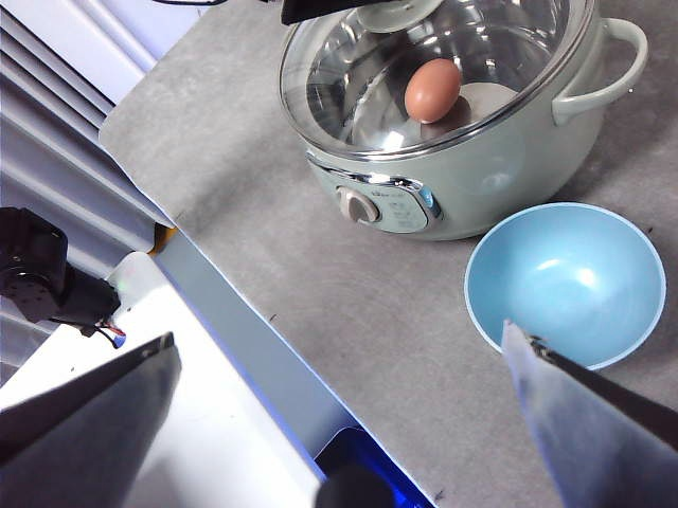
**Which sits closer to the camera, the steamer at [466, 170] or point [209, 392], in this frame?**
the steamer at [466, 170]

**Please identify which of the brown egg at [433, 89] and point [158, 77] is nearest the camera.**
the brown egg at [433, 89]

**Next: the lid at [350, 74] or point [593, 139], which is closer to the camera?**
point [593, 139]

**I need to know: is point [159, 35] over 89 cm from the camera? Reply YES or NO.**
YES

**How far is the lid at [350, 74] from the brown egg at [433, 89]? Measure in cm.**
approximately 9.4 cm

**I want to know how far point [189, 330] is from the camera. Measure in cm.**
approximately 51.3 cm

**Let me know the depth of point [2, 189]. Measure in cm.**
approximately 130.1 cm

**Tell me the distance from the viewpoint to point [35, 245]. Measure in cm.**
approximately 44.5 cm

